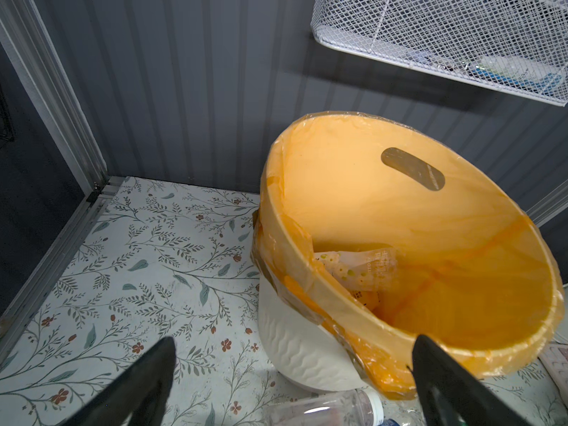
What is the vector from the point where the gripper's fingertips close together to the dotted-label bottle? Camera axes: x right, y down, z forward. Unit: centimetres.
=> (9.8, 3.1, 28.2)
